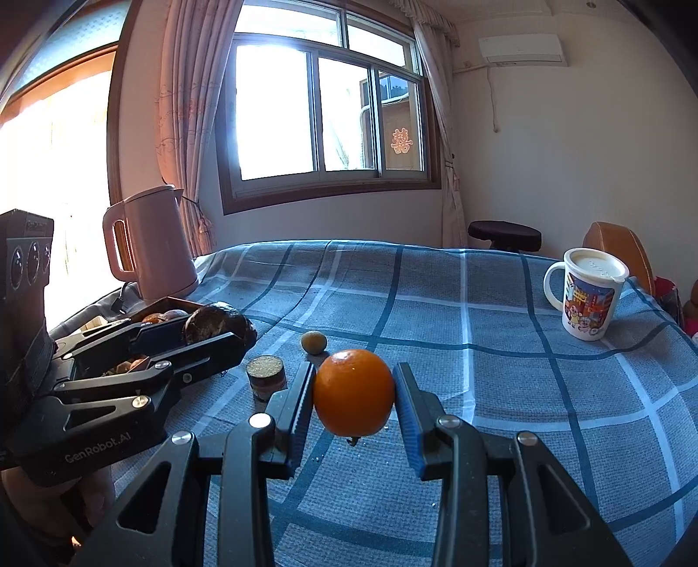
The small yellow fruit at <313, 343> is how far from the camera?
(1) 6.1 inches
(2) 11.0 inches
(2)
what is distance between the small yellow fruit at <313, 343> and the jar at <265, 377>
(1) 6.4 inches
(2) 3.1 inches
(2)
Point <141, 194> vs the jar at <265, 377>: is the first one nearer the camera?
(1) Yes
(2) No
(2)
